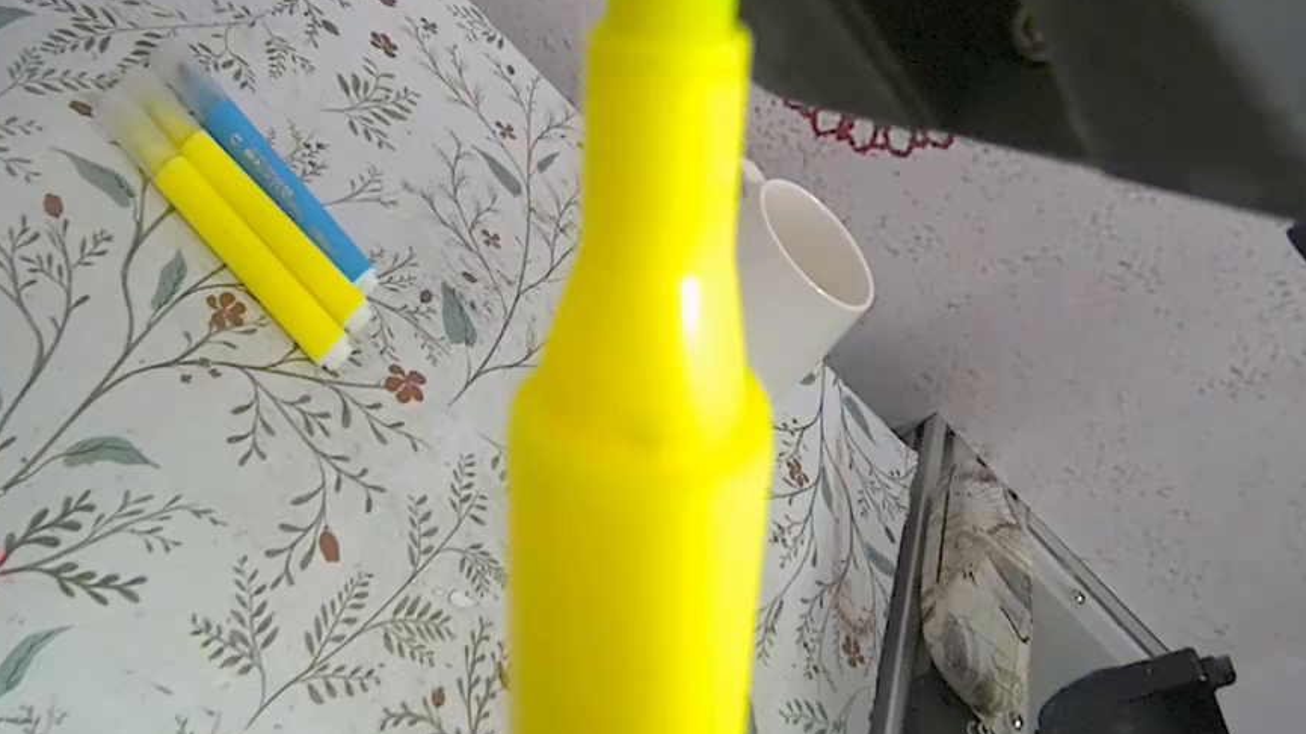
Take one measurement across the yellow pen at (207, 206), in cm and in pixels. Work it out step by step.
Physical size ≈ 13.7 cm
Opposite edges: (116, 85), (328, 366)
Size in the image = √((328 - 116)² + (366 - 85)²) = 352 px
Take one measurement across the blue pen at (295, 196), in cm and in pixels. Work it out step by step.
Physical size ≈ 12.3 cm
Opposite edges: (170, 65), (373, 277)
Size in the image = √((373 - 170)² + (277 - 65)²) = 294 px
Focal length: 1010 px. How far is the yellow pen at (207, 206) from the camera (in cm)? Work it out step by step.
Depth = focal length × physical size / size in the image = 1010 × 13.7 / 352 = 39.3 cm
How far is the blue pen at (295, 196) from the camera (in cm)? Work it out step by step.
Depth = focal length × physical size / size in the image = 1010 × 12.3 / 294 = 42.3 cm
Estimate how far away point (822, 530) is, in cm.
53.4
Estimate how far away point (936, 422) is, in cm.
69.1
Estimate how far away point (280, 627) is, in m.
0.315
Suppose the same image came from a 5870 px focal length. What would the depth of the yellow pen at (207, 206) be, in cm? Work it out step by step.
Depth = focal length × physical size / size in the image = 5870 × 13.7 / 352 = 228.5 cm
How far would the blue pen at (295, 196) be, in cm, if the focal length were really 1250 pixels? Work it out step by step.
Depth = focal length × physical size / size in the image = 1250 × 12.3 / 294 = 52.3 cm
